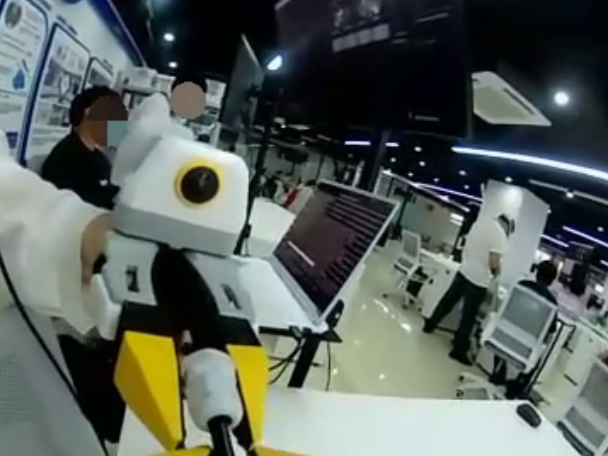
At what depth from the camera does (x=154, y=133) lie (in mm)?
193

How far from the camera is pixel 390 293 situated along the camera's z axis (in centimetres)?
463.0

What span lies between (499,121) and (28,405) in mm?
4098

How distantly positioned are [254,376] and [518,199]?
6.590 m

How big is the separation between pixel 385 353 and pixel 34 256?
9.713ft

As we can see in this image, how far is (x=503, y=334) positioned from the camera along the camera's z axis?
92.05 inches

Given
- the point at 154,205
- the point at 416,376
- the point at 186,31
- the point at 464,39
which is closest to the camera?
the point at 154,205

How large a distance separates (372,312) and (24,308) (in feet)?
12.445

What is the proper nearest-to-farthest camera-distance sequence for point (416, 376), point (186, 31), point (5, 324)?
point (5, 324)
point (416, 376)
point (186, 31)

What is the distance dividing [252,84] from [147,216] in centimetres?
141.1

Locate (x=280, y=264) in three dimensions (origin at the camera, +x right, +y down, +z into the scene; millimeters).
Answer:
(-54, 82, 805)

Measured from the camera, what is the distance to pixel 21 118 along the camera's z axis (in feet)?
5.499

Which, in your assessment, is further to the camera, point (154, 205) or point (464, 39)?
point (464, 39)

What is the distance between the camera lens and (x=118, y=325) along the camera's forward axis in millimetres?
133

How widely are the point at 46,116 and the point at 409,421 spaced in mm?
2763

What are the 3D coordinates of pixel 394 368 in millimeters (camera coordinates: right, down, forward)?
(744, 1063, 2603)

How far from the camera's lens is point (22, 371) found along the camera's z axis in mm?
215

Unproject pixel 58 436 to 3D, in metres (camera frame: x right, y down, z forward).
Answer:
(-0.230, 0.195, 0.238)

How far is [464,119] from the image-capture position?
0.428 metres

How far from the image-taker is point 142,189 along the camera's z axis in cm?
18.3

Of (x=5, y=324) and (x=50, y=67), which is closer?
(x=5, y=324)

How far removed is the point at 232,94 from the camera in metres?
1.277

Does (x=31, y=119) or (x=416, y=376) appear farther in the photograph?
(x=416, y=376)
